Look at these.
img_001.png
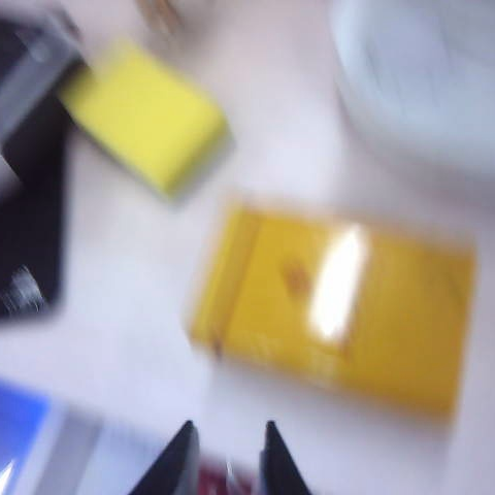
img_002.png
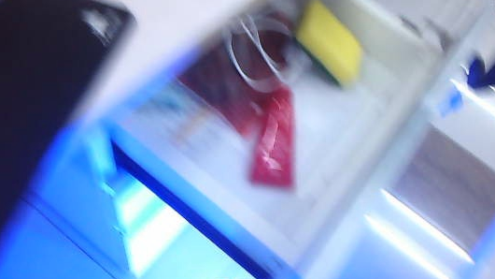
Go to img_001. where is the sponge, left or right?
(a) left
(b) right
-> a
